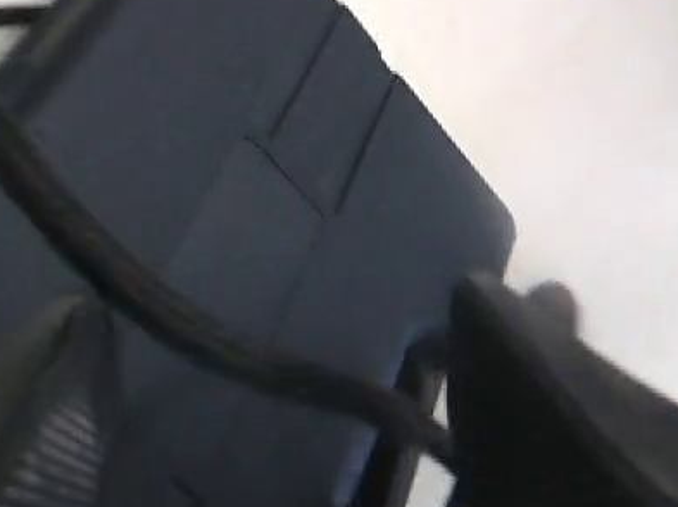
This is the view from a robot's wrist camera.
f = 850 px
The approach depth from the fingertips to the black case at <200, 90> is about 0.163m.
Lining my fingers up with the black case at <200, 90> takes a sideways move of 0.026m to the left.
